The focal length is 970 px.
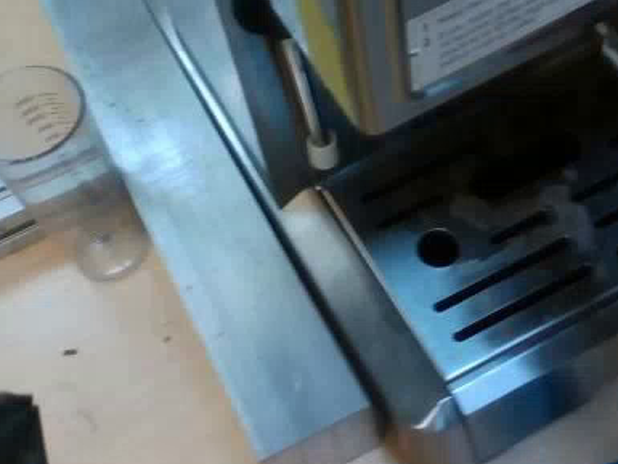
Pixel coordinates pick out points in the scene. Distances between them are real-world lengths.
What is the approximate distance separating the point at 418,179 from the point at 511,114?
0.179 feet

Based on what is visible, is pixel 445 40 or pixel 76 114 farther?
pixel 76 114

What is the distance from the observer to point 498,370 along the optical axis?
38.6cm

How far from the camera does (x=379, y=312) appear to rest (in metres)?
0.407

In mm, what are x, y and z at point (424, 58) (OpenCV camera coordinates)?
(27, -41, 228)

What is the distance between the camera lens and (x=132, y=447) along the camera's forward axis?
1.478ft

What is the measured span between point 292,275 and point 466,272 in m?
0.075

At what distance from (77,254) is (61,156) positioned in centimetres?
8.8

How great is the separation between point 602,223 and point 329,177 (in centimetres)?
12.0

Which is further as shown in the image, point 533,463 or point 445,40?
point 533,463

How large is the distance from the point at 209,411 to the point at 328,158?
5.25 inches

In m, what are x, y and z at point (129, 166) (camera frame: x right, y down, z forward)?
(-0.087, -0.032, 0.470)

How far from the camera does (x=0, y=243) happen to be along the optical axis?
506mm

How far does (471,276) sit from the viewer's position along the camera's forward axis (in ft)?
1.334

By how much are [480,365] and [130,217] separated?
186 mm

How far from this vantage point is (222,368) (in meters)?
0.408

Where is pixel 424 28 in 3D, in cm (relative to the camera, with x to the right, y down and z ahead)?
(2.6, -4.6, 22.0)

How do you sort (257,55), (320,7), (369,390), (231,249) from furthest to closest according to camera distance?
1. (231,249)
2. (369,390)
3. (257,55)
4. (320,7)

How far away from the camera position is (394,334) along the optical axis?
0.401 meters

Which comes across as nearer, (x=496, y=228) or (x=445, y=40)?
(x=445, y=40)

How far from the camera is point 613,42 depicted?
28.8cm

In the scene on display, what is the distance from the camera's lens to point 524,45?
0.242m

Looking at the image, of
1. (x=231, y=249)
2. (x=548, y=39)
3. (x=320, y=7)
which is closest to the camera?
(x=320, y=7)
